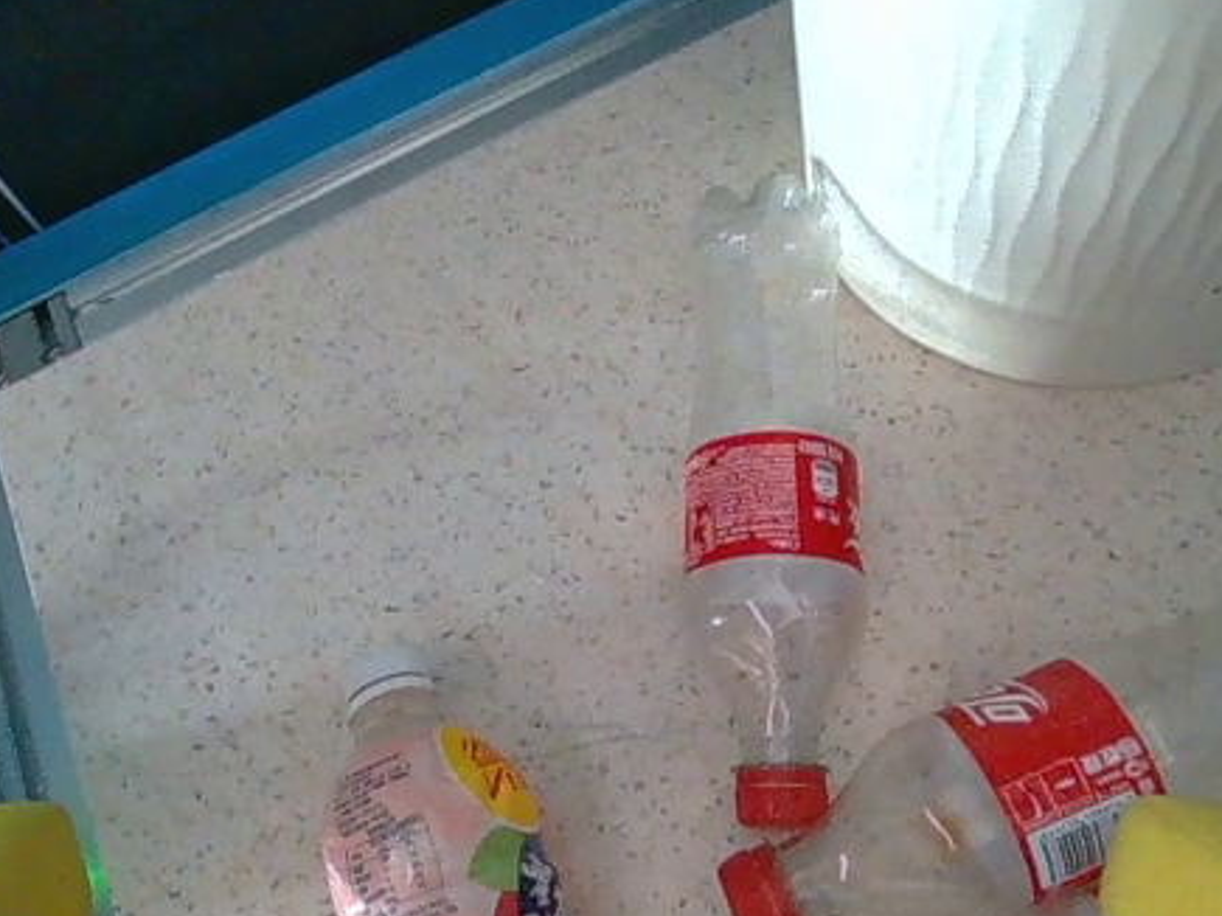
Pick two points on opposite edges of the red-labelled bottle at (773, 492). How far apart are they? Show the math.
Physical size ≈ 24.1 cm
Edges: (773, 178), (773, 830)
Size in pixels = 830 - 178 = 652 px
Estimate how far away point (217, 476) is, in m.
0.480
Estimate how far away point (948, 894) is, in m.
0.322
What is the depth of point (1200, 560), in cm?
39.4
